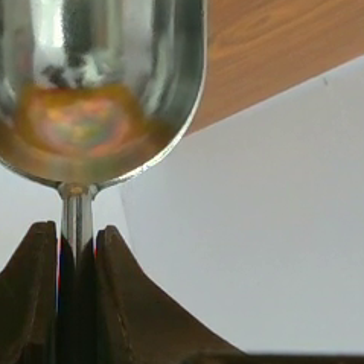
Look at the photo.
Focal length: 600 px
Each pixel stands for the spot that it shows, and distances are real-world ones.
Kindly provide the distance between pixel <266, 260> and pixel <289, 271>.
0.027 m
Which lies at a shorter distance from the camera: pixel <26, 23> or pixel <289, 271>?
Pixel <26, 23>
Depth of pixel <215, 157> from the viewer?
0.617 m
Please tell me the depth of pixel <145, 215> as seen from the camera.
0.687 m
